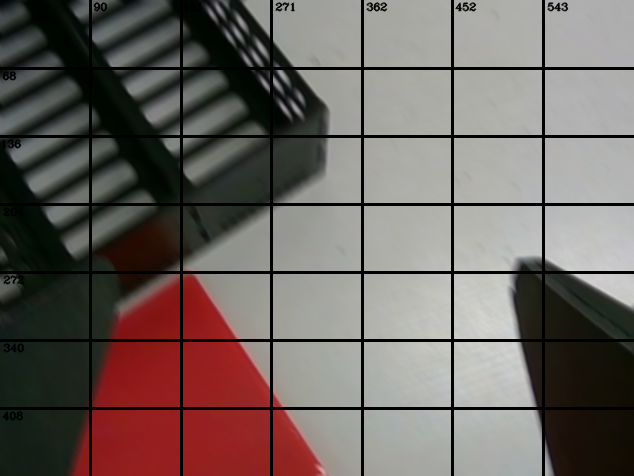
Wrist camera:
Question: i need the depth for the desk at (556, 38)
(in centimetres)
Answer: Around 44.3 centimetres.

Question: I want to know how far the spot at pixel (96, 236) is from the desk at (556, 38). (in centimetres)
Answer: Around 32.7 centimetres.

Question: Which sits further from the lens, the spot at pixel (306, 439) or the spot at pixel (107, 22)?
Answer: The spot at pixel (107, 22).

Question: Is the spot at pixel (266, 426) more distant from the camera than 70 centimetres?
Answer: No.

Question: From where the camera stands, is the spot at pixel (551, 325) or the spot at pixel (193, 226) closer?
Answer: The spot at pixel (551, 325).

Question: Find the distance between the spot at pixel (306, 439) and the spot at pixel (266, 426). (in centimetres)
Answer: Around 2.3 centimetres.

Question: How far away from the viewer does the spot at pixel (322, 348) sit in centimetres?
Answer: Around 38.3 centimetres.

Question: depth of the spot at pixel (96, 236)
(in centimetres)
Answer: Around 39.9 centimetres.

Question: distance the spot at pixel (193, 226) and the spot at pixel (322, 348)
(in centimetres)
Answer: Around 10.2 centimetres.

